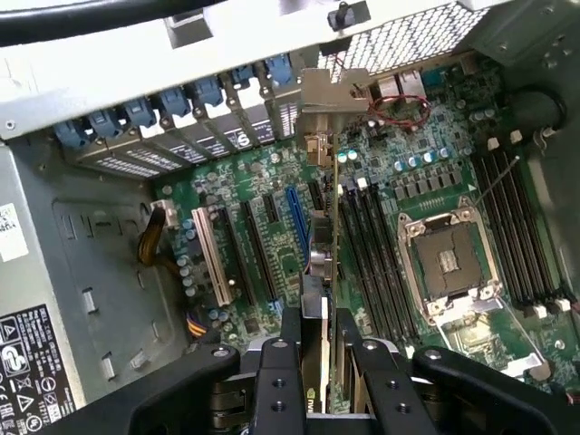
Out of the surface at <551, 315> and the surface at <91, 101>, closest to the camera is the surface at <91, 101>.
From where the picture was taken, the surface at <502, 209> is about 12.0 inches away.
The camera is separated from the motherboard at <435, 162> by 12.2 inches.
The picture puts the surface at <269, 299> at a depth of 12.1 inches.
